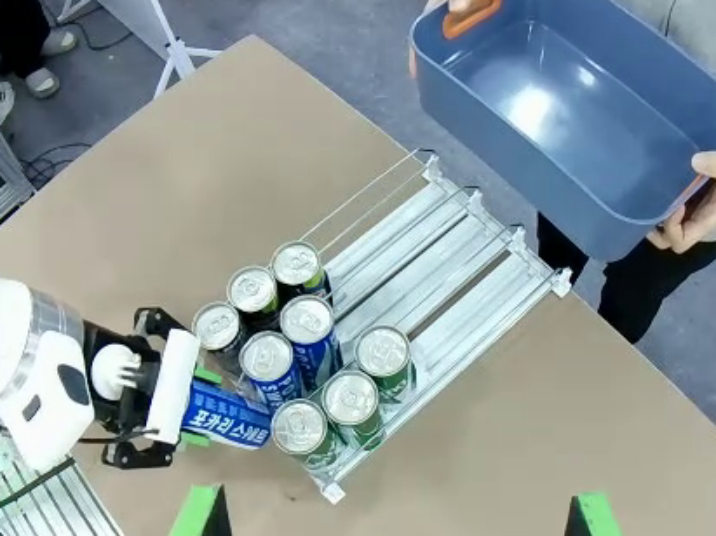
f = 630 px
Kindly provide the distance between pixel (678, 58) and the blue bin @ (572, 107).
125 mm
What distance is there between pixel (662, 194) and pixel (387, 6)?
1931 mm
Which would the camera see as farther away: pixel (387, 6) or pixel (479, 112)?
Pixel (387, 6)
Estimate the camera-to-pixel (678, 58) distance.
506 mm
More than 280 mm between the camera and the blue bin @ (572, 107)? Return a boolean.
True
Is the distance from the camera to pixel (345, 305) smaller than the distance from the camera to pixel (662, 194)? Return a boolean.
False
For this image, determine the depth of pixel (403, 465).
660 mm
